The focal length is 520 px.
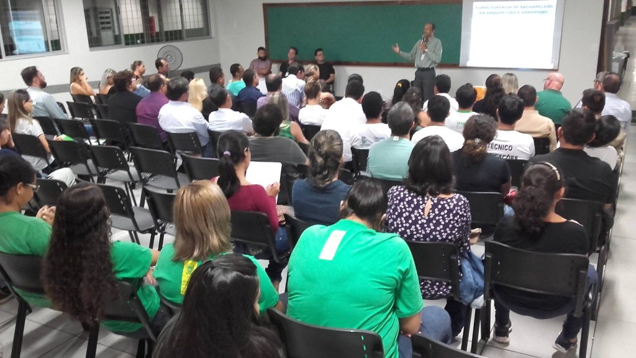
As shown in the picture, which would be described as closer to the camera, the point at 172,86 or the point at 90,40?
the point at 172,86

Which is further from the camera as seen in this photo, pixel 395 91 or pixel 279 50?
pixel 279 50

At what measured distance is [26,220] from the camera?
233 cm

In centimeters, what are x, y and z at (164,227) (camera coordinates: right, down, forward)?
(-101, 32, 345)

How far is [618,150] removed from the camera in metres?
4.53

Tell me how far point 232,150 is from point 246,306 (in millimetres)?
1817

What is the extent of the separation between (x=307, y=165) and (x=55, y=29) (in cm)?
727

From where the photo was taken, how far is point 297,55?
35.9 ft

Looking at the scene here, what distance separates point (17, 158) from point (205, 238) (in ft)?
3.97

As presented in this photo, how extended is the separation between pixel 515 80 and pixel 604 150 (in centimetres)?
276

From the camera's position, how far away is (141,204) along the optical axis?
4.37 m

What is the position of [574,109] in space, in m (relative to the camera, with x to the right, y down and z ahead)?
(1.64, -0.45, 3.34)

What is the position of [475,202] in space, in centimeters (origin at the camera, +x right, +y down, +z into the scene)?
(93, 14, 310)

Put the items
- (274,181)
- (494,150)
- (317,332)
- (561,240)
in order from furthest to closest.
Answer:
(494,150) → (274,181) → (561,240) → (317,332)

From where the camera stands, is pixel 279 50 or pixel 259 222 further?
pixel 279 50

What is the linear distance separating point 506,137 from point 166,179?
2.72 meters

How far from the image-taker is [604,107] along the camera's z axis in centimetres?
504

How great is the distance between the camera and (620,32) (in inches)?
683

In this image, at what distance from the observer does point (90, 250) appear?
2068mm

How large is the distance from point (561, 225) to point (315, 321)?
3.99 feet

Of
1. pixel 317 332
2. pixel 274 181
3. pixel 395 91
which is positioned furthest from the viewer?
pixel 395 91

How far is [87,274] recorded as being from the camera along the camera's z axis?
6.78ft

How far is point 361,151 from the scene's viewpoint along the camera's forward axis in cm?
422
